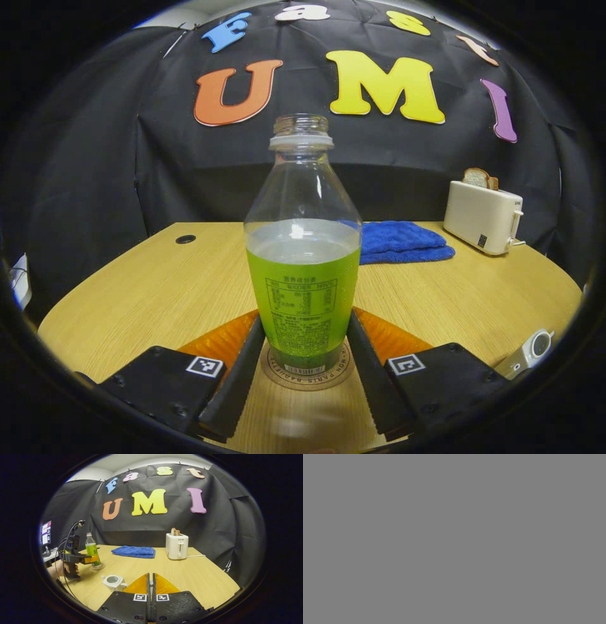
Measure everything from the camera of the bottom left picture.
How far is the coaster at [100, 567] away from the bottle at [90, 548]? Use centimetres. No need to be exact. 14 centimetres
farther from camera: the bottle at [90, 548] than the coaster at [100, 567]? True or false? False
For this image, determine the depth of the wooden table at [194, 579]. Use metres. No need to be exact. Its depth is about 0.24 metres.
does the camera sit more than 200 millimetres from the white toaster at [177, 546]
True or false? True
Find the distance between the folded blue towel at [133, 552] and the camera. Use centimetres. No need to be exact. The folded blue towel at [133, 552] sits about 56 centimetres away.
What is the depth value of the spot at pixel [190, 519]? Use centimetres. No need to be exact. Roughly 56 centimetres.
